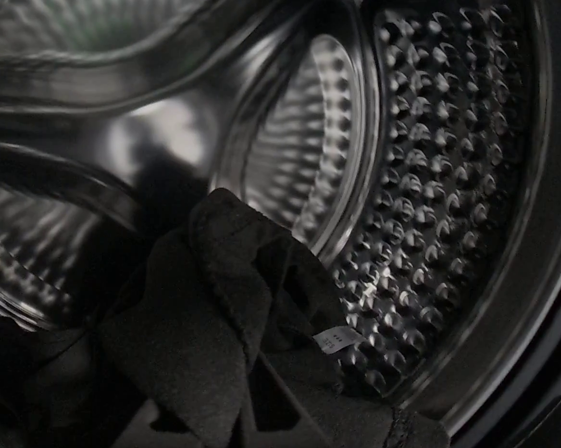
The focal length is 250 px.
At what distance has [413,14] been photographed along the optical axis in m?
0.188

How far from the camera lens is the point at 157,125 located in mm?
148

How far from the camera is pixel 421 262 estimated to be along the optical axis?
25.8cm

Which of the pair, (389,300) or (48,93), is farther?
(389,300)

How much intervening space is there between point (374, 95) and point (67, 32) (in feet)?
1.001

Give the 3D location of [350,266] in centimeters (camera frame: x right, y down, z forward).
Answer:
(9.0, 5.4, 32.5)

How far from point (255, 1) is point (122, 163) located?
171 millimetres

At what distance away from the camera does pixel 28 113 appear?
0.102m

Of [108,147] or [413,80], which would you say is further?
[413,80]

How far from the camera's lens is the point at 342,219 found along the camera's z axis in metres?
0.321

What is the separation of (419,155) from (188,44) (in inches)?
9.97

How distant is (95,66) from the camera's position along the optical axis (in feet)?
0.388

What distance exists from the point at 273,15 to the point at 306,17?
41 mm

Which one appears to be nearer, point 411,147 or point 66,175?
point 66,175

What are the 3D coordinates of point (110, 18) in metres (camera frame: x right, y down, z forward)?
(-0.109, -0.145, 0.112)

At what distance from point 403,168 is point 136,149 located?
0.911 ft

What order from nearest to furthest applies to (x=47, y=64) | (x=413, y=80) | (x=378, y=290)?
(x=47, y=64), (x=413, y=80), (x=378, y=290)

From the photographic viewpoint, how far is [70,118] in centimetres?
11.9

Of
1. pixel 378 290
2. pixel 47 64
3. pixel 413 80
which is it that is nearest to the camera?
pixel 47 64

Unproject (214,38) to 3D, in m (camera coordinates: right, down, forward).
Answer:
(-0.042, -0.140, 0.154)

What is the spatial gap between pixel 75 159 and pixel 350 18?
298 mm

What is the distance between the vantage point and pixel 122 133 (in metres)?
0.139

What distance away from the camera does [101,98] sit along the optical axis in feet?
0.412
